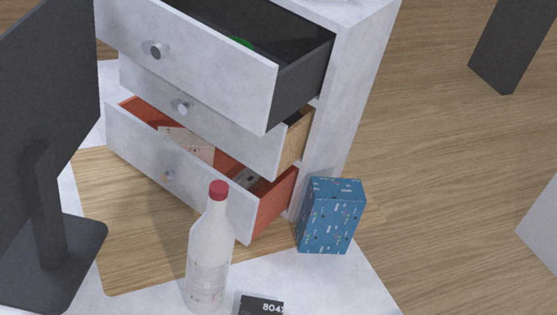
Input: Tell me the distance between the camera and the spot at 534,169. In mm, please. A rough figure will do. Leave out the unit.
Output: 2537
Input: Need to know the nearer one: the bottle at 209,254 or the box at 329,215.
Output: bottle
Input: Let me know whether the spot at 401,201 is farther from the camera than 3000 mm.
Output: No
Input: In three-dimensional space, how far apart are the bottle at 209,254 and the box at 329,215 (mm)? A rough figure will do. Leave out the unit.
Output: 287
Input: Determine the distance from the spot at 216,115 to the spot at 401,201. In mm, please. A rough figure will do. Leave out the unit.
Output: 1387
